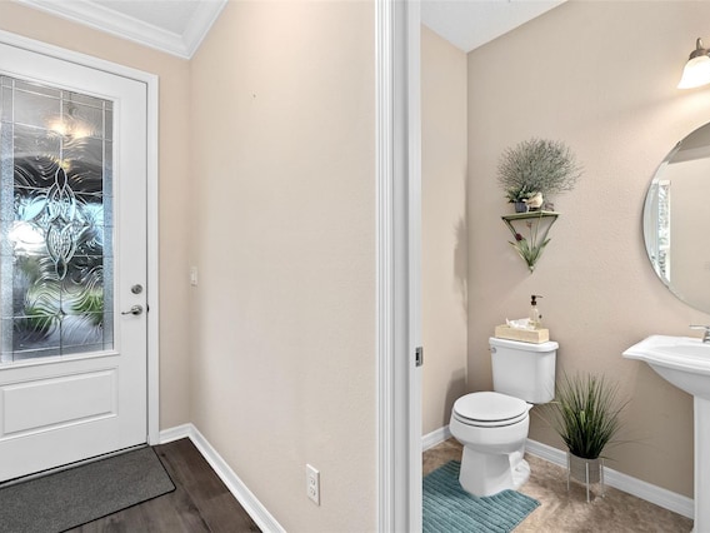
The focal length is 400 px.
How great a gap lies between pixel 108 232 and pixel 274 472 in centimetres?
169

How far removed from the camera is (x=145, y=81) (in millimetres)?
2447

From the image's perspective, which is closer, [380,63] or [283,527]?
[380,63]

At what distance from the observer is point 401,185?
1.13m

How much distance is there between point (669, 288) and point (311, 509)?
187 centimetres

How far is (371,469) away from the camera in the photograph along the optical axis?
1184 mm

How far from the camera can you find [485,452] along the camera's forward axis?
1.95 meters

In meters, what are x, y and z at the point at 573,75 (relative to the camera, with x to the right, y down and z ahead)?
(1.22, -1.07, 2.23)

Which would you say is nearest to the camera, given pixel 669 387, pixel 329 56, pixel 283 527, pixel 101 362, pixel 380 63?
pixel 380 63

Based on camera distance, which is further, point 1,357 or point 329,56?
point 1,357

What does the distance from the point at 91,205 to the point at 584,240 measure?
110 inches

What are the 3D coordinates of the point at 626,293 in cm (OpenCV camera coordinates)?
(138, 14, 203)

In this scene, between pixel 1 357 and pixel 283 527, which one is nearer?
pixel 283 527

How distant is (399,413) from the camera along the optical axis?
3.69 feet

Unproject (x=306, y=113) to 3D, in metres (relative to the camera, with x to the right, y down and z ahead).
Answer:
(-0.18, -0.56, 1.45)

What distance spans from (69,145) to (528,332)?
281cm

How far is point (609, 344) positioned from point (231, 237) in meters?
2.05

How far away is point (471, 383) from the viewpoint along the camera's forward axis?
2743 millimetres

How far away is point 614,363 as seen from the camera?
2.09 meters

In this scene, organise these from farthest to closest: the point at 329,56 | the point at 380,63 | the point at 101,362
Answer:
1. the point at 101,362
2. the point at 329,56
3. the point at 380,63

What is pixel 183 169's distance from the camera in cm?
261

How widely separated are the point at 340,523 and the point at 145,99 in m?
2.55

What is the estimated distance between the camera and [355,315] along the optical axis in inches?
48.9
